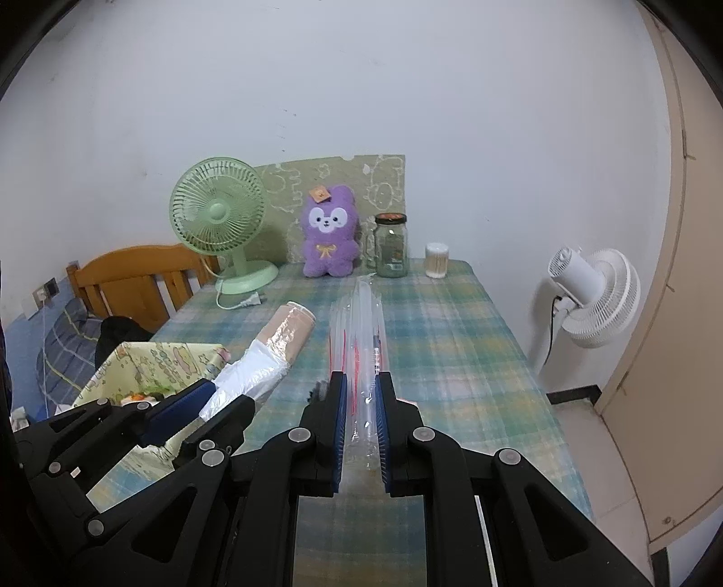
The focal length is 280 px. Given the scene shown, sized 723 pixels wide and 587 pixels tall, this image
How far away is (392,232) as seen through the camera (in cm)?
58.9

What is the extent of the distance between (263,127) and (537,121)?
28.23 inches

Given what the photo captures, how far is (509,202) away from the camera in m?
0.625

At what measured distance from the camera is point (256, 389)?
0.145 metres

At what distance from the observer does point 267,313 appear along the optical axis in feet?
1.747

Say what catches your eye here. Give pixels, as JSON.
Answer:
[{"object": "clear zip bag", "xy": [359, 334]}]

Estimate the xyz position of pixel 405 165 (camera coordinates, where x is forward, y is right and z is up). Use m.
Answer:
(0.608, 0.113, 0.354)

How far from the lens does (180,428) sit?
4.45 inches

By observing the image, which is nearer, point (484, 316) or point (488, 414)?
point (488, 414)

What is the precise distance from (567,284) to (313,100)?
2.521ft

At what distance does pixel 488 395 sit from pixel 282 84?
780 mm

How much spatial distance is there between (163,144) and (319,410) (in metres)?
0.910

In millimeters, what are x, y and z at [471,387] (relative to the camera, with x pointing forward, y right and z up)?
(339, 149, -102)

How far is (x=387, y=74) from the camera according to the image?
48.2 cm

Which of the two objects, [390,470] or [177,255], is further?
[177,255]

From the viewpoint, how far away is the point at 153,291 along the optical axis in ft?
2.632

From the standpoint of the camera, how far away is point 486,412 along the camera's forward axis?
0.987ft

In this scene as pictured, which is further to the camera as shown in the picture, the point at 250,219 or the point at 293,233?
the point at 293,233
